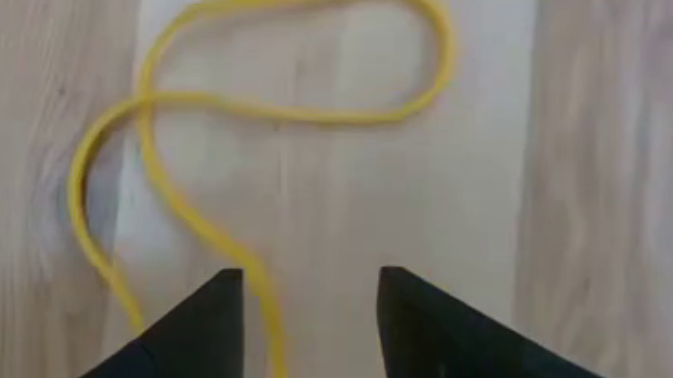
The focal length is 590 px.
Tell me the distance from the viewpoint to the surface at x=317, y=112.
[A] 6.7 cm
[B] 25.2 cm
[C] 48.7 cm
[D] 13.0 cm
[D]
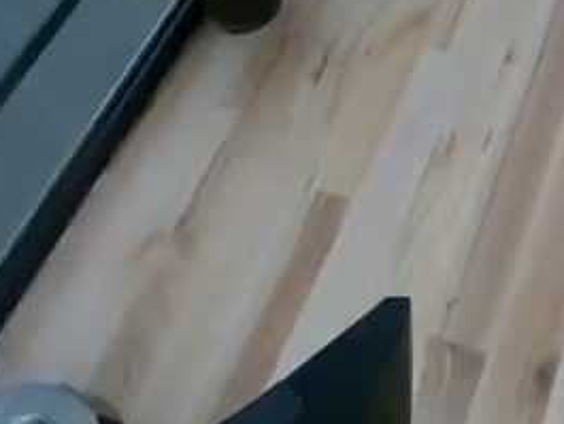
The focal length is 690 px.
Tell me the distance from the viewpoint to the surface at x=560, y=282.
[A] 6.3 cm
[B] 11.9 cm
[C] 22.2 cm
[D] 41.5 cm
[D]
